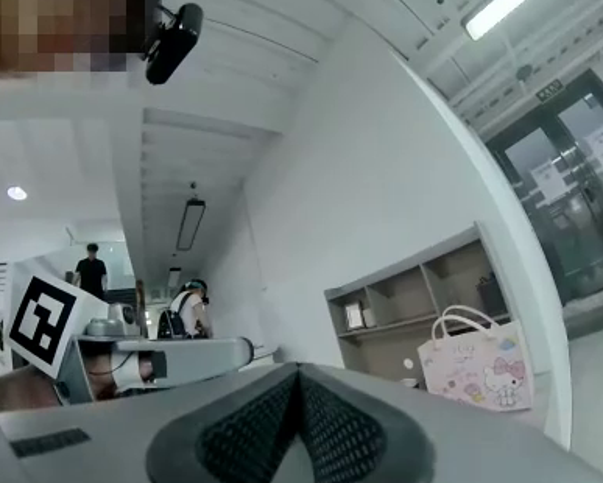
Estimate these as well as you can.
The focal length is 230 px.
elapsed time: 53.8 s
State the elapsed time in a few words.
53.8 seconds

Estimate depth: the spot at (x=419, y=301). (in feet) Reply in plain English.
The depth is 3.2 ft.

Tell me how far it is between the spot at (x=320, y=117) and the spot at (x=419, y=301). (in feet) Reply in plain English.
Somewhere around 4.4 ft.

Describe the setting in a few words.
indoor room with white walls

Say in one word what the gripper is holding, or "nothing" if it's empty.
nothing

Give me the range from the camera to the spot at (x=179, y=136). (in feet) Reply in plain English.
The depth is 6.2 ft.

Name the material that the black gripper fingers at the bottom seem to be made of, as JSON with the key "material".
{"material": "rubber"}

